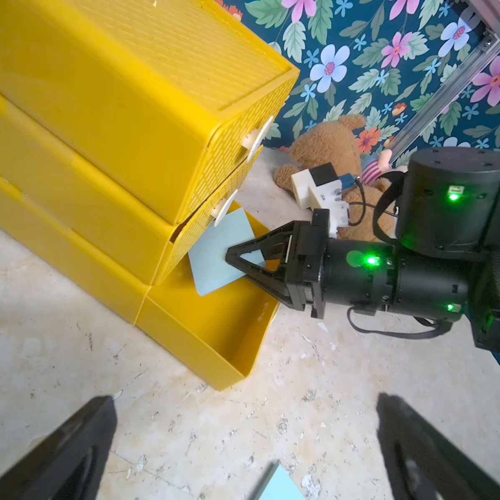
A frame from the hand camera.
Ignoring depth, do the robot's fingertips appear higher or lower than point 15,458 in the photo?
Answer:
higher
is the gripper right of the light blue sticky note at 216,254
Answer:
yes
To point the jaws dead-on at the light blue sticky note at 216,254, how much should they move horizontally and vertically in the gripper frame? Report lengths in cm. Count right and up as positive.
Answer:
-3.5, -4.2
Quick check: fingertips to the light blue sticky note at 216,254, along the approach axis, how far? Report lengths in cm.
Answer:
18.9
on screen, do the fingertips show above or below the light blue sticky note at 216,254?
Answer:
below
